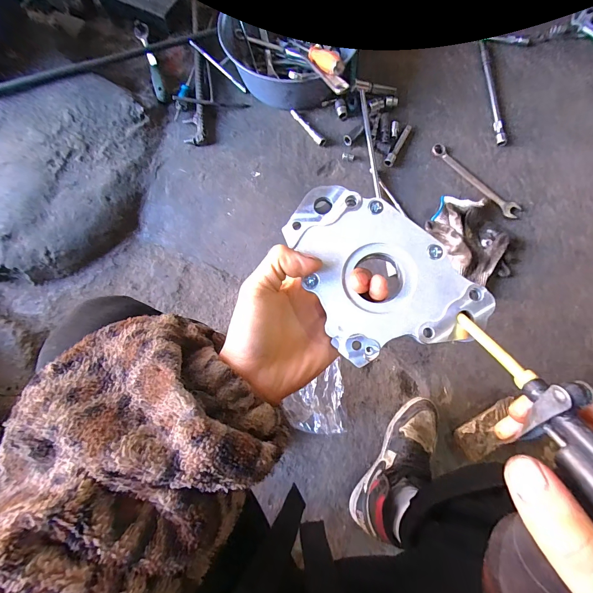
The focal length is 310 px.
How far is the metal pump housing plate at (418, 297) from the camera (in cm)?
23.5
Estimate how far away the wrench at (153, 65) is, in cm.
78.7
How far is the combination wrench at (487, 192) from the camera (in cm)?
74.4
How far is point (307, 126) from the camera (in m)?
0.77
